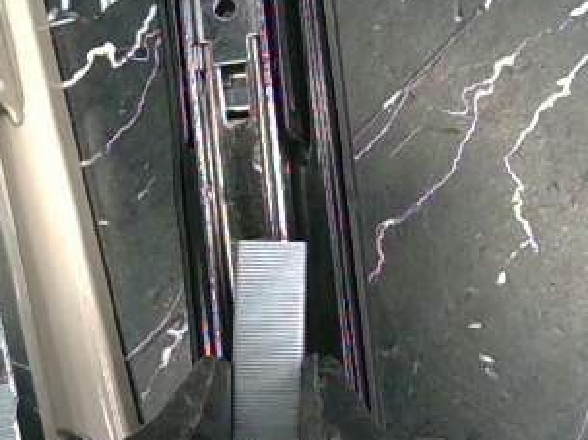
### distance from camera to the spot at pixel [132, 41]? Measure in cm.
Maybe 19.2 centimeters.

### How far away does the spot at pixel [8, 435] sit from the point where this was shot? Measure in cm.
Estimated at 16.6 centimeters.

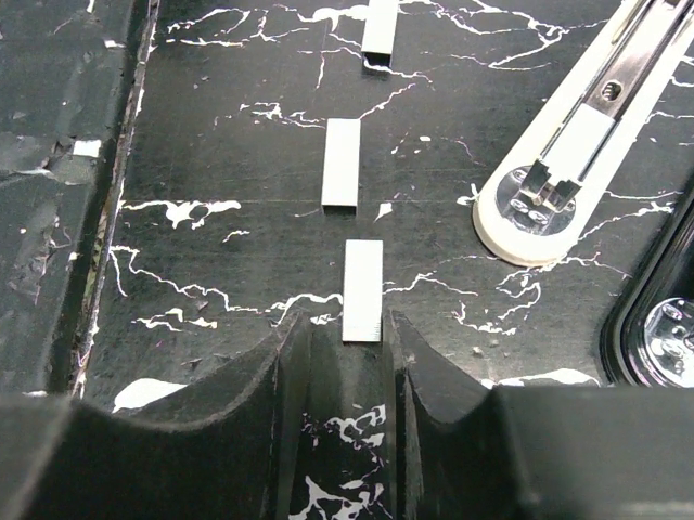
### distance from camera to the spot at pixel [255, 263]? Measure in cm.
Maybe 16.4 centimeters.

### How far away does the spot at pixel [450, 405] sit from the point where this was shot? Measure in cm.
Estimated at 7.2 centimeters.

